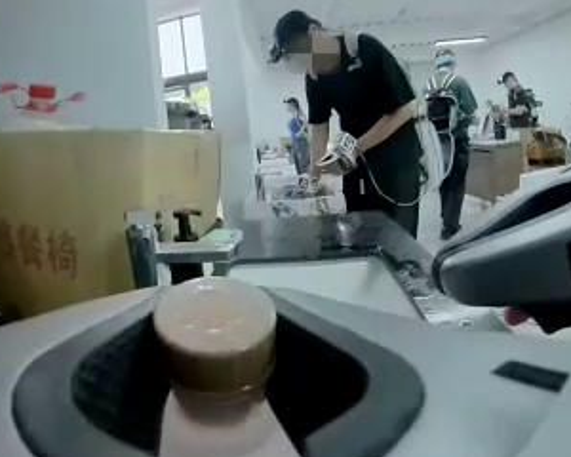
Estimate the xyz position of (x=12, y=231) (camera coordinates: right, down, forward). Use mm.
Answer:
(-535, 42, 427)

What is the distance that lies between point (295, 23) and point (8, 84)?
1068mm

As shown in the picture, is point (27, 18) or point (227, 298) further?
point (27, 18)

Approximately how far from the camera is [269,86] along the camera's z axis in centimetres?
457.7

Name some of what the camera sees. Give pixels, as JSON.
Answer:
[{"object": "bottle", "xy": [225, 423]}, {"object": "person", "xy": [364, 128]}]

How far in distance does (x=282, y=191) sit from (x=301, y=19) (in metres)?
0.855

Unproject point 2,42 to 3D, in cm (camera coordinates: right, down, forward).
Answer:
(-130.7, -80.6, 73.5)

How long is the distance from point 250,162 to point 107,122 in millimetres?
989

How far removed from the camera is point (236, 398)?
3.65 inches

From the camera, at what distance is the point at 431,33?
14.054ft

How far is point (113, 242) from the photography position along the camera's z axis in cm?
43.4

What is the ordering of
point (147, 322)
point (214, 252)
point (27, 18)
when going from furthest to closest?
point (27, 18), point (214, 252), point (147, 322)

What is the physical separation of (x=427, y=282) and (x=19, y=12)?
1.759 meters

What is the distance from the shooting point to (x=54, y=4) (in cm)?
70.5

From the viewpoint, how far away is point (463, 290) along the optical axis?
0.408ft

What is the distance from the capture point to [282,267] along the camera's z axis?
2.048 feet

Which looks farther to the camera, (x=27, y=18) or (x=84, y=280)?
(x=27, y=18)

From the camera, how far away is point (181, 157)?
55.1cm
